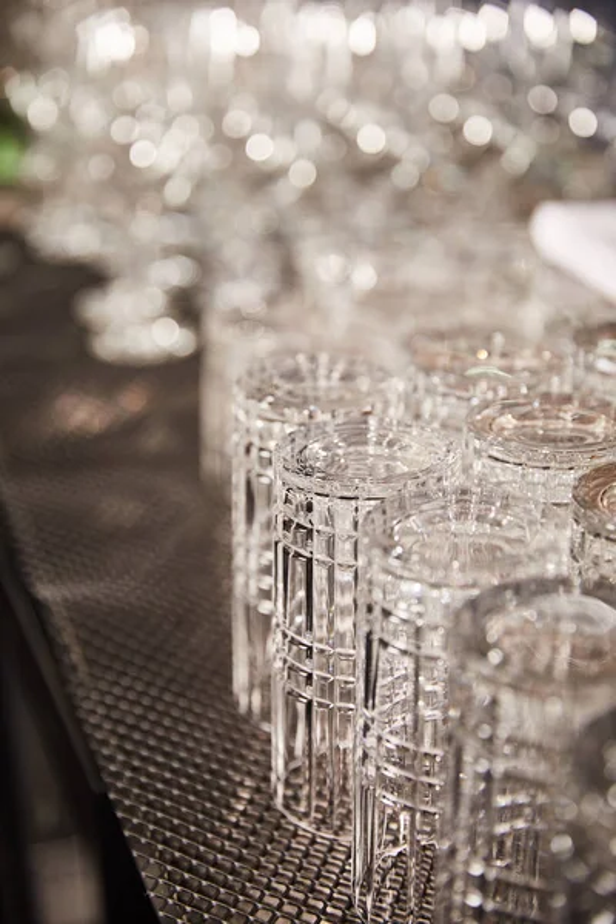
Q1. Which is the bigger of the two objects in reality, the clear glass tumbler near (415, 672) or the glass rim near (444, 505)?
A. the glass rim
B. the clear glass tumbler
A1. B. the clear glass tumbler

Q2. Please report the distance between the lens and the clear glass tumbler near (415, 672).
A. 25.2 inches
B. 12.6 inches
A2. A. 25.2 inches

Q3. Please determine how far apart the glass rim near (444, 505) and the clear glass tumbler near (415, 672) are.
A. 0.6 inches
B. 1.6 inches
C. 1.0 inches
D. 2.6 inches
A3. D. 2.6 inches

